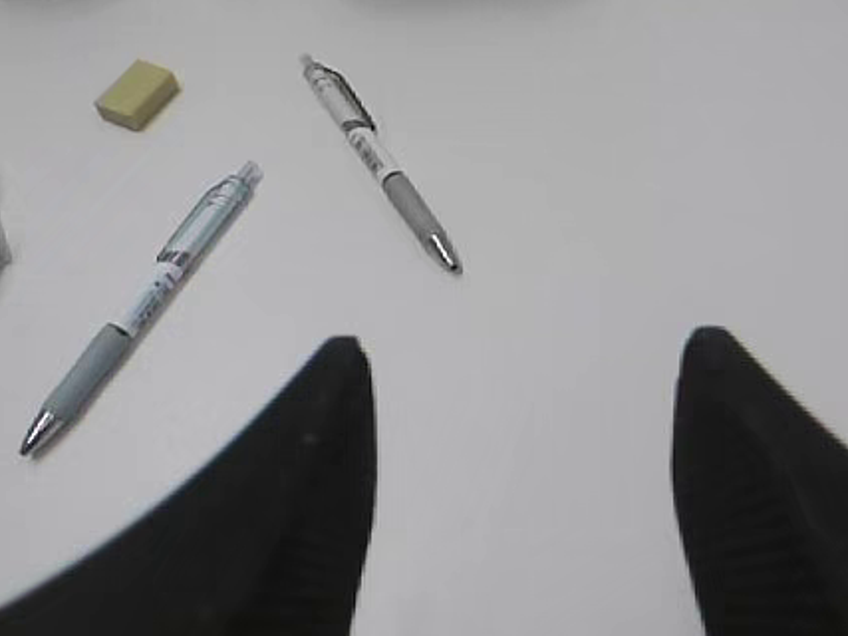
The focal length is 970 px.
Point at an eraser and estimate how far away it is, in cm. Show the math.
Pixel: (140, 94)
Endpoints: (111, 122), (163, 70)
Size in pixels = √((163 − 111)² + (122 − 70)²) = 74 px
True size ≈ 3.3 cm
Distance from the camera = focal length × true size / size in pixels = 970 × 3.3 / 74 = 43.3 cm
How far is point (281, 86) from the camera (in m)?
0.467
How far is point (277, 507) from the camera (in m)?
0.082
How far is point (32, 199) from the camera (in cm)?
42.6
